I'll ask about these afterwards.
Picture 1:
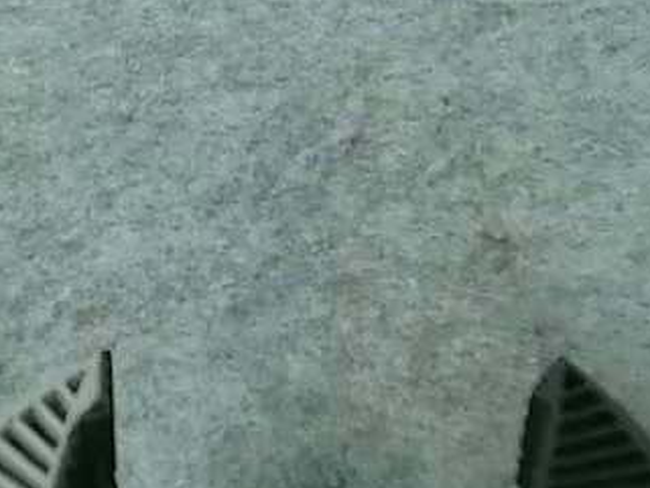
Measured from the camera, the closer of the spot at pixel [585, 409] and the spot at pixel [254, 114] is the spot at pixel [585, 409].
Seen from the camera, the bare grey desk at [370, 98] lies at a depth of 0.273 m.
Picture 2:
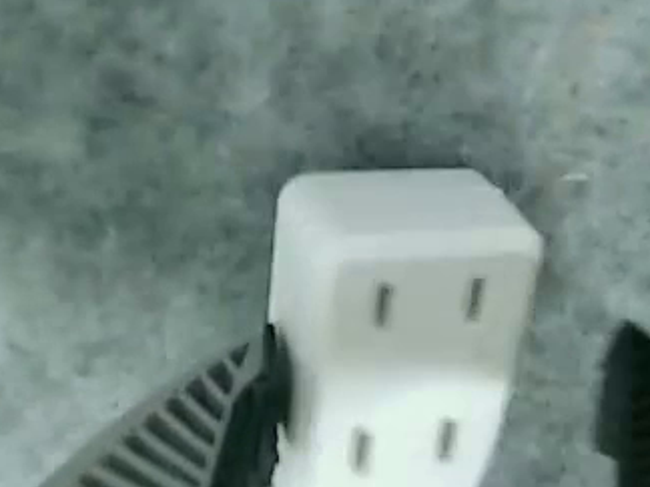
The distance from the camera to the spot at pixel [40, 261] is 0.138 m.
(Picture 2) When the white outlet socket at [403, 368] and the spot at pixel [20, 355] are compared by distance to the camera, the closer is the white outlet socket at [403, 368].
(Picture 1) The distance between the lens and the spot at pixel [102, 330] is 0.226 m.
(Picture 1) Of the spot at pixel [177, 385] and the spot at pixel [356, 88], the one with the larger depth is the spot at pixel [356, 88].
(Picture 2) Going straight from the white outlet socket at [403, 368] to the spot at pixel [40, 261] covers 0.060 m.
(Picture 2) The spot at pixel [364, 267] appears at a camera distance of 0.104 m.
